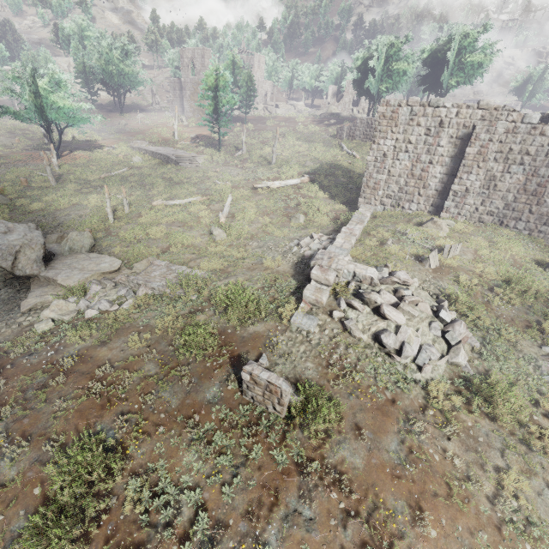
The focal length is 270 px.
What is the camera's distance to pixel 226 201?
20.5m

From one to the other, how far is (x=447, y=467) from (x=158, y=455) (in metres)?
7.04

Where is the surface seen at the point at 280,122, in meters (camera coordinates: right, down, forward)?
(1.13, -26.76, 48.25)

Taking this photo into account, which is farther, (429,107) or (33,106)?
(33,106)

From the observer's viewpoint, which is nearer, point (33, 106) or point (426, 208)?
point (426, 208)

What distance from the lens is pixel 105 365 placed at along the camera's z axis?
8234 mm

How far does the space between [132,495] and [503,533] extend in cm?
802

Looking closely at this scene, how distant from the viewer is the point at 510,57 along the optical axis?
244 feet

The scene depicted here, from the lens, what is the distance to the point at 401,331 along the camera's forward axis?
881 cm

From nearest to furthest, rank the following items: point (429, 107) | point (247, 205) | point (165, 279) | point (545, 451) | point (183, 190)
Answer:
point (545, 451)
point (165, 279)
point (429, 107)
point (247, 205)
point (183, 190)

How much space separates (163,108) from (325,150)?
51869 millimetres

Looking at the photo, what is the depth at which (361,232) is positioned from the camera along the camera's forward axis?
15.5 m

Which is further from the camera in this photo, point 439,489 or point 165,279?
point 165,279

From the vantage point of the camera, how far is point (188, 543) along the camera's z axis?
17.7 ft

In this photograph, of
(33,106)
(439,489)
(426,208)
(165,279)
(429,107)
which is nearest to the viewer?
(439,489)

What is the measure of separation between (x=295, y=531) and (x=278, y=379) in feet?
9.71

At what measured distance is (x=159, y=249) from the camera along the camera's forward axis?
50.8ft

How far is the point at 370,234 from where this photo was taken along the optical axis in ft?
50.0

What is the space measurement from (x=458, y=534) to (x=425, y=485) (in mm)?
924

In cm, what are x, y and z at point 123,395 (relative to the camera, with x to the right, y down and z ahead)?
(-417, 334, 760)

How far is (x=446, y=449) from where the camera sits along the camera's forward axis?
708cm

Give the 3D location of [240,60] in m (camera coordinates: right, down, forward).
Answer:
(-5.53, -34.92, 44.78)

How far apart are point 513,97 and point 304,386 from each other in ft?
324
